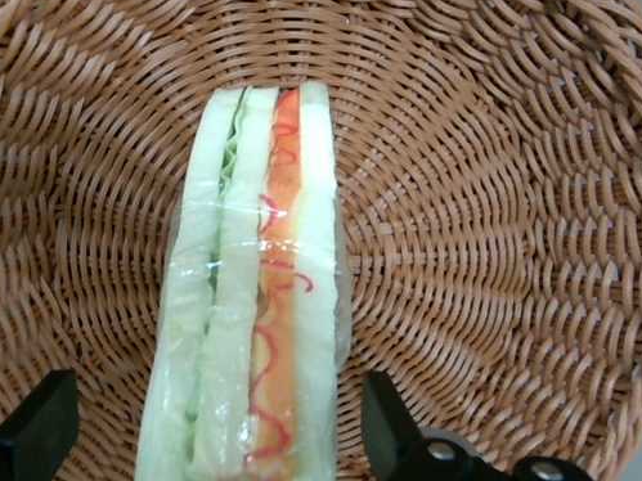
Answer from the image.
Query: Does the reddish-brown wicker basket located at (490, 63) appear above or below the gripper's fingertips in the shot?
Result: above
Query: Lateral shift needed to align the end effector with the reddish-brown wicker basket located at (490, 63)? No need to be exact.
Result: right 0.11 m
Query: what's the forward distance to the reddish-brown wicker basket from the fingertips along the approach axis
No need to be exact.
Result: 0.06 m
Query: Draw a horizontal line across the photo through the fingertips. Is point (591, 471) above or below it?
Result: below
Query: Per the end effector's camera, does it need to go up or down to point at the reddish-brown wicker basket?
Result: up
